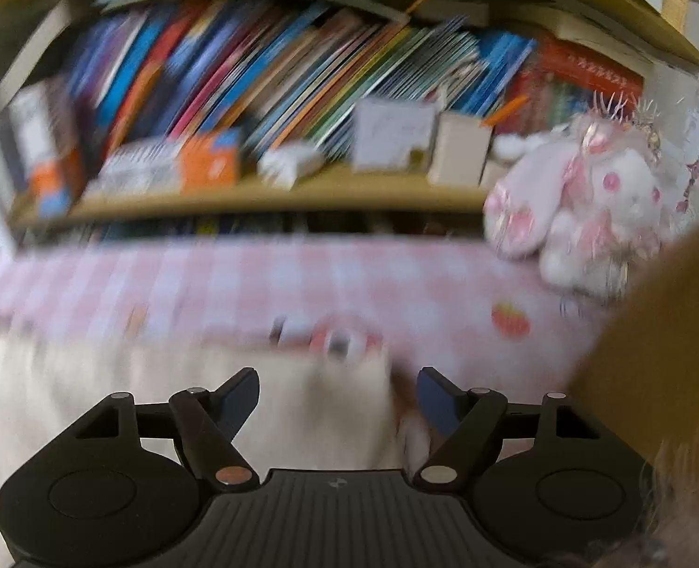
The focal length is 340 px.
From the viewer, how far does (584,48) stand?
0.895 feet

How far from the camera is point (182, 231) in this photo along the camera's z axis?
29.4 cm

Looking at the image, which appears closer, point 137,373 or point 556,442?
point 556,442

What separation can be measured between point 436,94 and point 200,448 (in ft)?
1.220

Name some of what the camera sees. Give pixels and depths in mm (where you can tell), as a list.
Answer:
- garment [160, 396]
- pink plush rabbit [581, 213]: 271 mm

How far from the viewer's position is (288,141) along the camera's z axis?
1.095 feet

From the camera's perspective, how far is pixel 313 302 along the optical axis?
0.250 meters

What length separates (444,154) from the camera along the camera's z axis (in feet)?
1.122

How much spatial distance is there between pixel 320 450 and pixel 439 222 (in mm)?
253

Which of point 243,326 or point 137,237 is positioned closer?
point 243,326

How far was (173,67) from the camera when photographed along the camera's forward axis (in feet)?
0.921

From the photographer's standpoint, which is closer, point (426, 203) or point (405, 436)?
point (405, 436)

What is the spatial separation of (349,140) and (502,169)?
0.170 m

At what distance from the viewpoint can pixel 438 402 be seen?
0.346 feet

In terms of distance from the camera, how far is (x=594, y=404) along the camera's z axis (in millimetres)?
185

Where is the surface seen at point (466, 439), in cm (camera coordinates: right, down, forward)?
(2.5, 3.3, 6.7)

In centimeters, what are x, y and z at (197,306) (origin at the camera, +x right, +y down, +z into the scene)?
(-11.0, 1.6, 23.5)

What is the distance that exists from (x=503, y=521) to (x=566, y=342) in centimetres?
25.8
